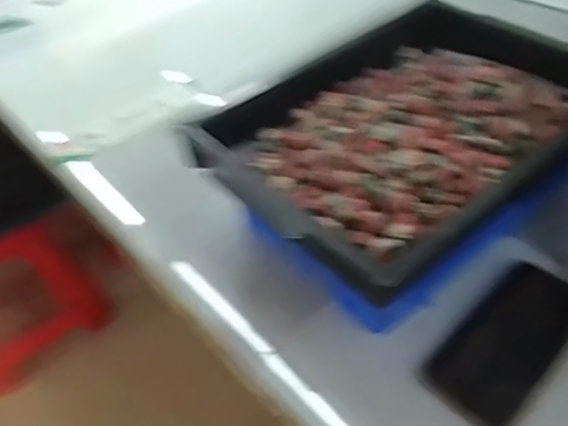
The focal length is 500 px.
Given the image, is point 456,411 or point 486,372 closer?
point 456,411

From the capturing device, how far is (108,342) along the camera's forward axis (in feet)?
4.75

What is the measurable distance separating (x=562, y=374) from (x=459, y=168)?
0.23 meters

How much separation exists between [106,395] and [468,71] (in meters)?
1.34

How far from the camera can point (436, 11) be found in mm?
591

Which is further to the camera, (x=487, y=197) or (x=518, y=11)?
(x=518, y=11)

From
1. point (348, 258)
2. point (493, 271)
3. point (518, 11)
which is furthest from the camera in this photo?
point (518, 11)

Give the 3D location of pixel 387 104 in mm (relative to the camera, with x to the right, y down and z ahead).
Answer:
(109, -113, 523)

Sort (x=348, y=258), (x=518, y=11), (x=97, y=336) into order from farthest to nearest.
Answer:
(x=97, y=336) → (x=518, y=11) → (x=348, y=258)

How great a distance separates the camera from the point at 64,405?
1.42 metres

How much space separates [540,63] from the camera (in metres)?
0.56

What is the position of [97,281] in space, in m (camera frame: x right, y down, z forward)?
(-0.521, 0.193, 1.394)

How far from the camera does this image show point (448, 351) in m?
0.55

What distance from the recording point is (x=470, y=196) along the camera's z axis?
41.2 centimetres

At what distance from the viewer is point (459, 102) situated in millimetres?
517

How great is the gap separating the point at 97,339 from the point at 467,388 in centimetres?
117.7

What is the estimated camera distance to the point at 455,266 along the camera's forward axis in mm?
524

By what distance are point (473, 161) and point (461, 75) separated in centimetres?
15.9

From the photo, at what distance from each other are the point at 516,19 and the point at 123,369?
1346mm

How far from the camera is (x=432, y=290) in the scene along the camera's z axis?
1.802 feet

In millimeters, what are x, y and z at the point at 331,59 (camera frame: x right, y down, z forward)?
(58, -186, 608)

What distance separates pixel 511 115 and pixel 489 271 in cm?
16.0

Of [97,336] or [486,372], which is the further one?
[97,336]
